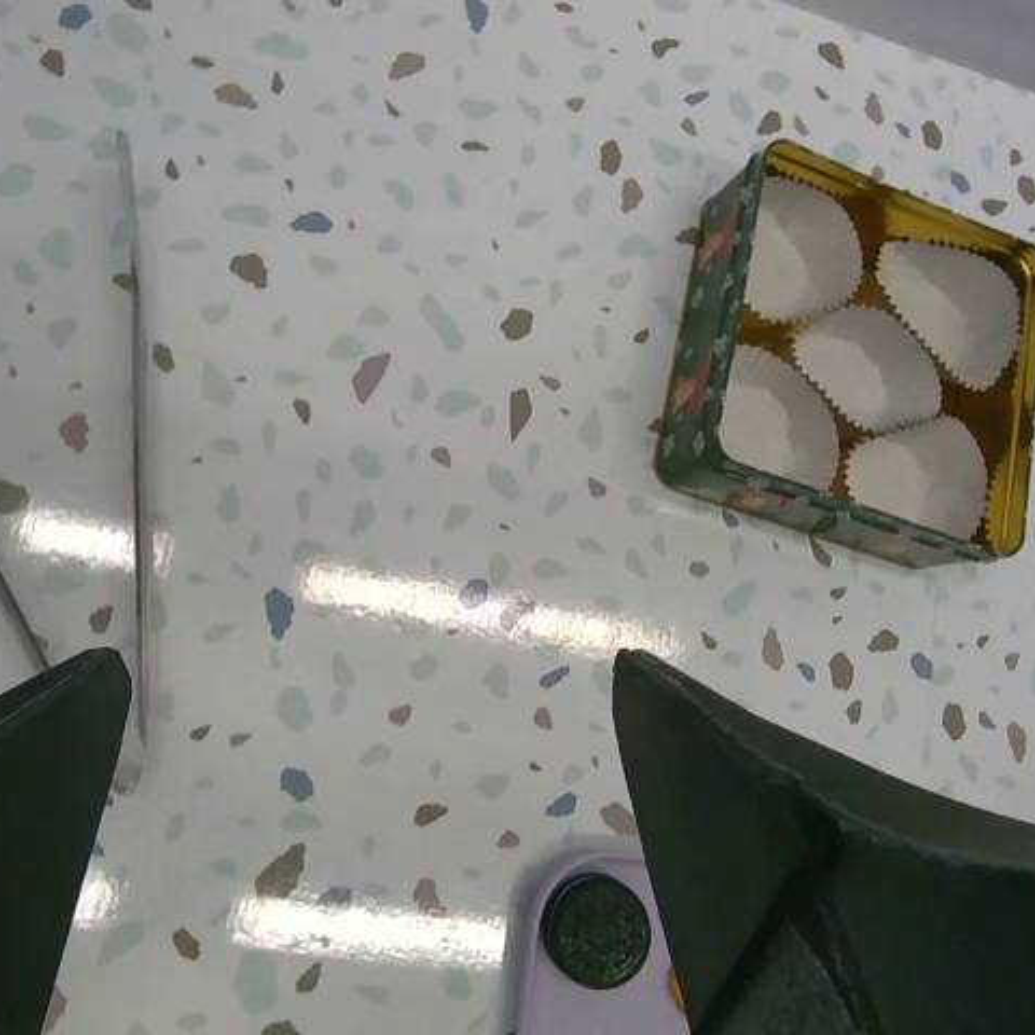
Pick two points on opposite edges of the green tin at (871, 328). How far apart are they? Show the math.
Real span ~ 18.6 cm
Edges: (831, 542), (897, 190)
Apparent span = sqrt((897 - 831)**2 + (542 - 190)**2) = 358 px
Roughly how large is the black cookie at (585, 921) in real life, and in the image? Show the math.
Real span ~ 4.9 cm
Edges: (557, 893), (635, 970)
Apparent span = sqrt((635 - 557)**2 + (970 - 893)**2) = 110 px
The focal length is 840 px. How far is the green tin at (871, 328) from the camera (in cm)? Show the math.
Depth = focal length * real span / apparent span = 840 * 18.6 / 358 = 43.6 cm
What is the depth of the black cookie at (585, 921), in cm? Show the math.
Depth = focal length * real span / apparent span = 840 * 4.9 / 110 = 37.4 cm
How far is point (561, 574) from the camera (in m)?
0.399
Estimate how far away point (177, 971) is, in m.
0.335
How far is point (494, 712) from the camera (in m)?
0.381
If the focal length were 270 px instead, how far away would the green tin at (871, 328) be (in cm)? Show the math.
Depth = focal length * real span / apparent span = 270 * 18.6 / 358 = 14.0 cm
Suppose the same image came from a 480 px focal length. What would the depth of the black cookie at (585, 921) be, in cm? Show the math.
Depth = focal length * real span / apparent span = 480 * 4.9 / 110 = 21.4 cm
